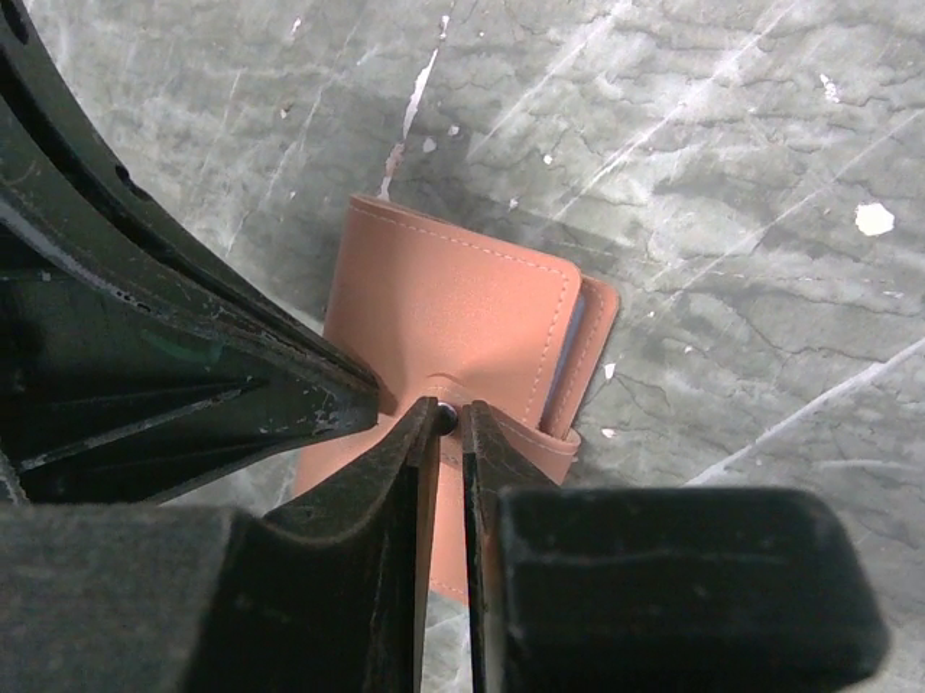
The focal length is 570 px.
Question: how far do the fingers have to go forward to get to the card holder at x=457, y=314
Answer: I'd say 18 mm.

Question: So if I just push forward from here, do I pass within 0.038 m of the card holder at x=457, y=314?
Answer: Yes

